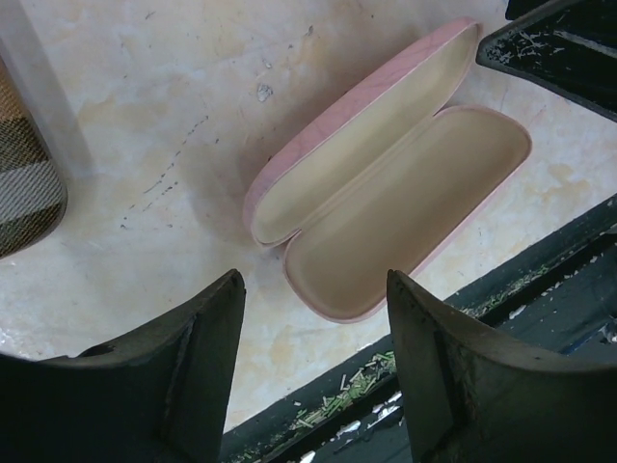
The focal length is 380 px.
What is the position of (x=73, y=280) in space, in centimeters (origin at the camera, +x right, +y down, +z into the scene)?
(-11.1, 2.2, 17.3)

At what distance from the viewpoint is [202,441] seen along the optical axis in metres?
0.10

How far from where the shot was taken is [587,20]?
0.15 m

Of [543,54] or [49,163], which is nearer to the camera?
[49,163]

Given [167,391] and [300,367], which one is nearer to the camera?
[167,391]

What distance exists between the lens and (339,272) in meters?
0.20

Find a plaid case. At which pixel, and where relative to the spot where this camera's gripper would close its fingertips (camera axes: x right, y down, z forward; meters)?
(24, 183), offset (-0.107, -0.037, -0.013)

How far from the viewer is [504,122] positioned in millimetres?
218

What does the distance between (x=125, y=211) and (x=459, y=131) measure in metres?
0.20

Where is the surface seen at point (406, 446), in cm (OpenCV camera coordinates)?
(6.5, 14.9, 26.0)

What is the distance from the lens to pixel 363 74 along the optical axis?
0.22m

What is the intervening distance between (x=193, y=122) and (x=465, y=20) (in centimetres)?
14.2

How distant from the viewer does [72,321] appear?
0.17 metres

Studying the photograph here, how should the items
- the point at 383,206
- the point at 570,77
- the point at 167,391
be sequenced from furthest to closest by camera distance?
the point at 383,206 > the point at 570,77 > the point at 167,391

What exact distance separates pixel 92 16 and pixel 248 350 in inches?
7.02

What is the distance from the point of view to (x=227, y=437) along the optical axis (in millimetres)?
220

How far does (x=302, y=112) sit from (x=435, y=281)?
0.14 meters

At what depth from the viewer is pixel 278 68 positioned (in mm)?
199
